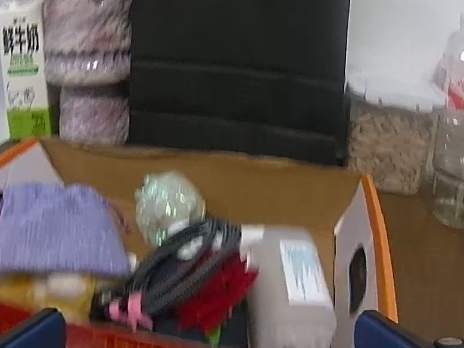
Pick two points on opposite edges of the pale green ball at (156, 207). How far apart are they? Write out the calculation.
Real span ~ 5.9 cm
Opposite edges: (135, 220), (194, 185)
Span in the image = sqrt((194 - 135)**2 + (220 - 185)**2) = 69 px
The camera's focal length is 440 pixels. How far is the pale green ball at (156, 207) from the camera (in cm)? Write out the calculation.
Distance from the camera = focal length * real span / span in the image = 440 * 5.9 / 69 = 37.6 cm
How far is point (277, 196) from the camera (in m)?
0.406
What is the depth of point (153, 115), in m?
0.540
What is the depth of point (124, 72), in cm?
55.0
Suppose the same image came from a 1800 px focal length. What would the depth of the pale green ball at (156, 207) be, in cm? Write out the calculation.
Distance from the camera = focal length * real span / span in the image = 1800 * 5.9 / 69 = 153.9 cm
